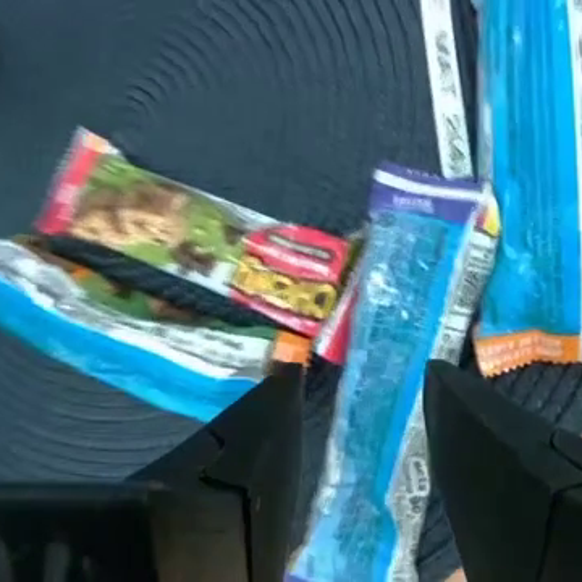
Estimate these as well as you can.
Which direction, right or left, is a sideways-moving arm going if it passes over the thin white strip seen at (443, 91) before the green-and-red bar seen at (202, 243)?
left
Gust hitting the green-and-red bar seen at (202, 243) on its centre-facing side: would it move left or right in the photo?
left
Plotting raw top-origin pixel (x, y) centers on a standard y-up chart, which point sits nearer the chart's bottom, the green-and-red bar seen at (202, 243) or the thin white strip seen at (443, 91)?
the thin white strip
